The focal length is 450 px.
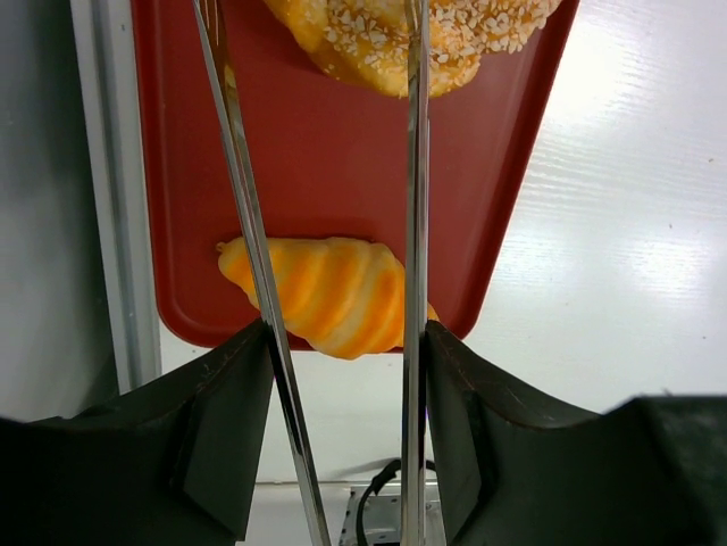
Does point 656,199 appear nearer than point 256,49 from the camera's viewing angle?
No

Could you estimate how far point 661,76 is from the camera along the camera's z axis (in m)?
0.271

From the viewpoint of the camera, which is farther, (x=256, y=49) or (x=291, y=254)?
(x=291, y=254)

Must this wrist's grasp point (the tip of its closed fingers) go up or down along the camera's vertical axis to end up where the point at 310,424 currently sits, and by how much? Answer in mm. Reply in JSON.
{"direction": "down", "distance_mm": 109}

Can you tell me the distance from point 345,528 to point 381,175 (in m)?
0.355

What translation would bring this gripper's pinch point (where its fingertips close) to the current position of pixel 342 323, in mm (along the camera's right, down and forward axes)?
(-8, 11, 119)

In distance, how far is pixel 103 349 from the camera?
0.398m

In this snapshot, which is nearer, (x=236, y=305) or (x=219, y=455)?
(x=219, y=455)

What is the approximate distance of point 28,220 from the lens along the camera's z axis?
10.28 inches

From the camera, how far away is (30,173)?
0.827ft

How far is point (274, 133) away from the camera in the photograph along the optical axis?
0.836 feet

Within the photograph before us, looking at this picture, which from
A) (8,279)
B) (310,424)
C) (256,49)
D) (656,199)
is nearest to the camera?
(256,49)

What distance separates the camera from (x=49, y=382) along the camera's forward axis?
324mm

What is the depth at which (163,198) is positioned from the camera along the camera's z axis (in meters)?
0.263

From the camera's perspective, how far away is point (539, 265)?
32.7cm

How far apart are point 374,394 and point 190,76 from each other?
26.2 cm

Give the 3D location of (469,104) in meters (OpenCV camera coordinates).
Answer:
(0.059, -0.099, 0.258)

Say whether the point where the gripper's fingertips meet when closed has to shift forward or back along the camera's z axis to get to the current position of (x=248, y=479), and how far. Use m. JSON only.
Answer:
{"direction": "back", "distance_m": 0.032}

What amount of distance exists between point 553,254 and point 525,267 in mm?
23

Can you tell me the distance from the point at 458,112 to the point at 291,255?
0.130 meters

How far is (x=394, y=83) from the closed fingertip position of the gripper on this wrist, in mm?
103

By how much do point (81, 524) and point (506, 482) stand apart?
2.17 inches

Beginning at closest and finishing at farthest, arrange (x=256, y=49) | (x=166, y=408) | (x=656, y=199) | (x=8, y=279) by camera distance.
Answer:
(x=166, y=408)
(x=256, y=49)
(x=8, y=279)
(x=656, y=199)

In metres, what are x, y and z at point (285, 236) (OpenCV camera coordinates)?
(-0.052, -0.024, 0.284)

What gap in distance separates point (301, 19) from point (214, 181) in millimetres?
126

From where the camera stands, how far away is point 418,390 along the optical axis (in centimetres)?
12.3

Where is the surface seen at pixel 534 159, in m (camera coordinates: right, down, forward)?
(0.107, -0.073, 0.285)
